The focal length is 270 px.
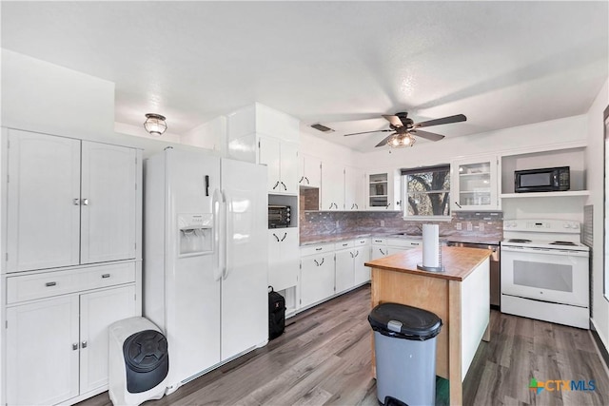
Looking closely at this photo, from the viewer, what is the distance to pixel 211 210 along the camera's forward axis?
89.7 inches

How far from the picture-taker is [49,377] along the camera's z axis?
6.00ft

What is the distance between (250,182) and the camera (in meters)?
2.59

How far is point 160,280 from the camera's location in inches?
83.9

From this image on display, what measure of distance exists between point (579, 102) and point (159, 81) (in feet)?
13.8

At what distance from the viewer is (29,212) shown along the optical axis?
5.89 ft

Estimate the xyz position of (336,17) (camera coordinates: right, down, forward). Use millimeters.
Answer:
(189, -1101, 1607)

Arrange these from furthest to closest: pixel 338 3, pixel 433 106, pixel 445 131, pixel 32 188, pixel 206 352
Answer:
pixel 445 131 → pixel 433 106 → pixel 206 352 → pixel 32 188 → pixel 338 3

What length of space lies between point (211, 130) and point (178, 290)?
7.17 ft

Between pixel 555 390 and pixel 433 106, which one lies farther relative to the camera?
pixel 433 106

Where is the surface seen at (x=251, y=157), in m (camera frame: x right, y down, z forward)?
(-0.58, -0.50, 2.99)

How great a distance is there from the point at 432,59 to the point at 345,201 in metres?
2.92

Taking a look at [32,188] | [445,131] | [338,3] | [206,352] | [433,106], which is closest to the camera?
[338,3]

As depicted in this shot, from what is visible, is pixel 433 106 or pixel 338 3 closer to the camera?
pixel 338 3

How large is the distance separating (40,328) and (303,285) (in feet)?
7.99

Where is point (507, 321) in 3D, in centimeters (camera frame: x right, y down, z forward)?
(240, 140, 320)

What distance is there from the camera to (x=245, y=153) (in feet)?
10.1

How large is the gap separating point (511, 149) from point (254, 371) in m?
4.17

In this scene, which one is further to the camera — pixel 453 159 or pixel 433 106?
pixel 453 159

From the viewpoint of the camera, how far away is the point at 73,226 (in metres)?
1.96

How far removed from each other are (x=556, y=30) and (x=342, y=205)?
10.8ft

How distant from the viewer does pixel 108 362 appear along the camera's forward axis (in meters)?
2.05

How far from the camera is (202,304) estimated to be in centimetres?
220
